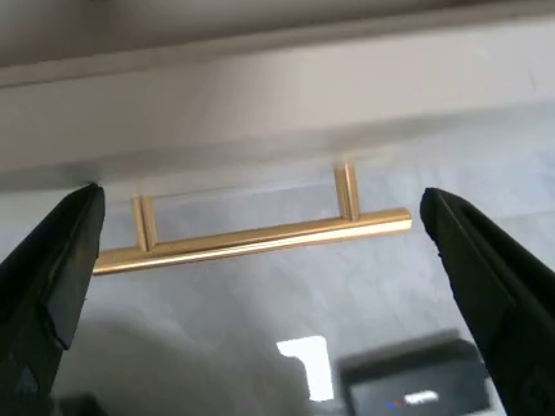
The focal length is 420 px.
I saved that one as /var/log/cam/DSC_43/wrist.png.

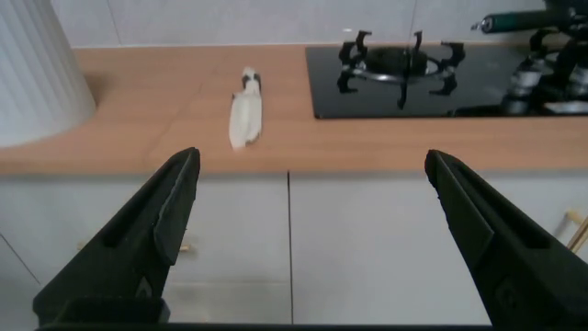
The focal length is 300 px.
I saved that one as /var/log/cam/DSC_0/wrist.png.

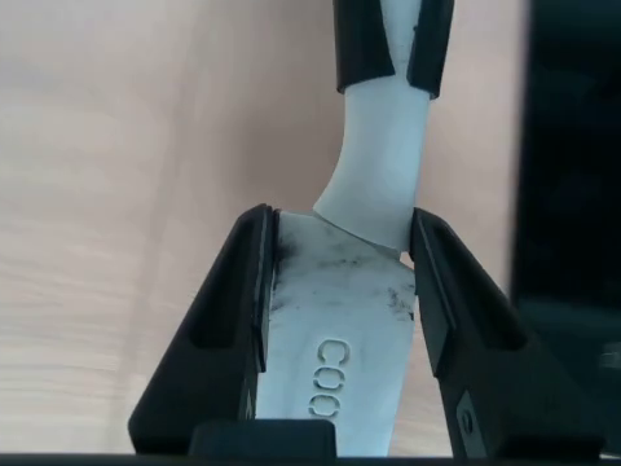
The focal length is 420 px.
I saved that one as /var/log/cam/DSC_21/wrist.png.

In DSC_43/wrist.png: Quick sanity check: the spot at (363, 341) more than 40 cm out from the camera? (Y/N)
Y.
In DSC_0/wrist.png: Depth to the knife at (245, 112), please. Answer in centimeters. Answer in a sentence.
Looking through the camera, the knife at (245, 112) is about 41.0 cm away.
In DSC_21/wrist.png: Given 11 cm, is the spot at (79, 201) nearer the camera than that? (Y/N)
N.
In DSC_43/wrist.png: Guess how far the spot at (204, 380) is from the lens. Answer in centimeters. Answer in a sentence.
The z-distance from the camera to the spot at (204, 380) is 65.1 cm.
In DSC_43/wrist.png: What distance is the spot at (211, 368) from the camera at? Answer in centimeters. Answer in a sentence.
The spot at (211, 368) appears at a camera distance of 65.1 cm.
